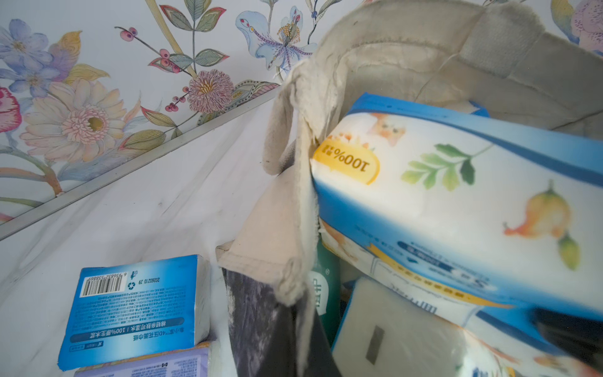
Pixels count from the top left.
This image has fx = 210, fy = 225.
**Question:** How far into the scene is pixel column 117, row 99, counting from the camera (cm)? No need to be exact.
**Answer:** 31

**Question:** What is the true 3D distance from pixel column 221, row 218 to pixel column 125, row 102 (cm)? No need to be exact.
**Answer:** 22

**Question:** Measure pixel column 222, row 201 to pixel column 300, row 113, straight line. In cm, please. No need to be exact.
**Answer:** 30

**Question:** distance camera pixel column 221, row 218
In cm, please. No need to be exact.
**Answer:** 35

**Question:** What's the depth to pixel column 338, row 30 (cm)? No need to be exact.
**Answer:** 13

